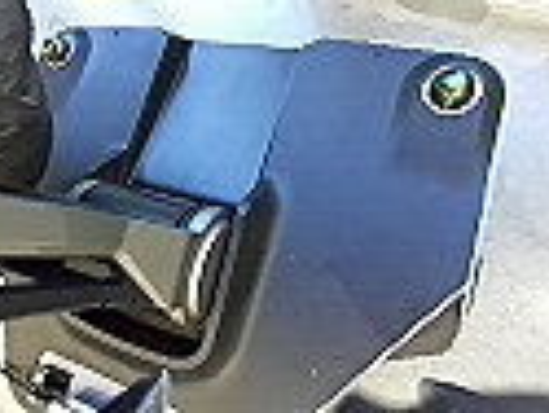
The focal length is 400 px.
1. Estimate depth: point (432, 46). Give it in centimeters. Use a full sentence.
Looking through the camera, point (432, 46) is about 70.8 cm away.
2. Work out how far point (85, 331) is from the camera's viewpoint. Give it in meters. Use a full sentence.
The depth of point (85, 331) is 0.459 m.
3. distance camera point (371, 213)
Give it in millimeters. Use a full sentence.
From the lens, point (371, 213) is about 426 mm away.
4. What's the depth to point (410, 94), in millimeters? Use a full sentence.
In camera coordinates, point (410, 94) has a depth of 439 mm.
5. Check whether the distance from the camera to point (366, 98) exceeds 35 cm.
yes
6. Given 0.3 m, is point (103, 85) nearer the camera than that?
no
